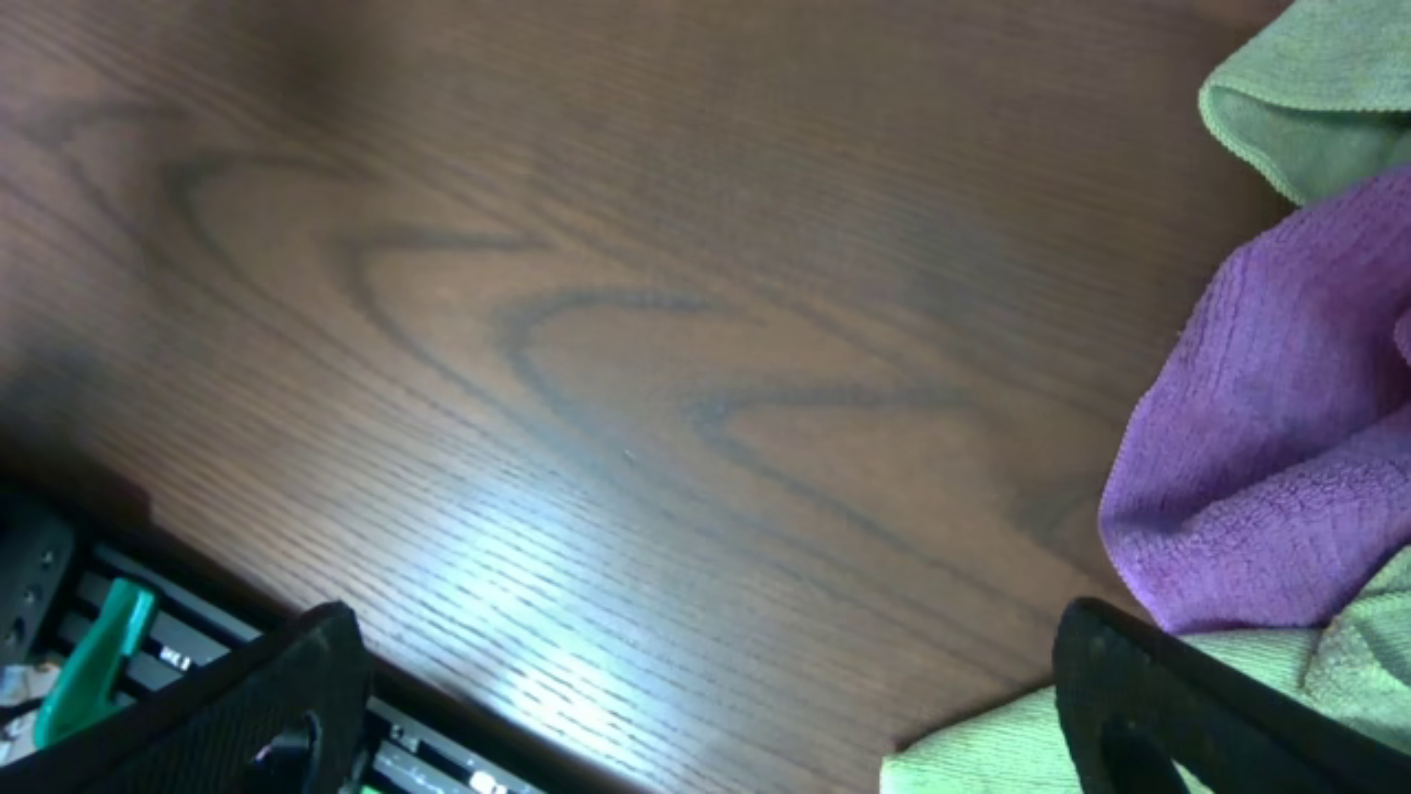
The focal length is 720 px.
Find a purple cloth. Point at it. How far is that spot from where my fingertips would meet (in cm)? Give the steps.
Where the fingertips would meet: at (697, 656), depth ≈ 9.5 cm
Purple cloth: at (1257, 497), depth ≈ 23.0 cm
Ahead = object depth - fingertip depth = 23.0 - 9.5 = 13.5 cm
Right of the fingertips ≈ 18.2 cm
Down from the fingertips ≈ -0.1 cm
Straight-line distance = sqrt(ahead^2 + right^2 + down^2) = sqrt(13.5^2 + 18.2^2 + (-0.1)^2) = 22.7 cm
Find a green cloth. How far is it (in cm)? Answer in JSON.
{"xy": [1339, 669], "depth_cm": 22.2}
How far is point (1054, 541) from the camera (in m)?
0.276
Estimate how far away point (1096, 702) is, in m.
0.086
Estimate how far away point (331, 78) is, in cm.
36.0
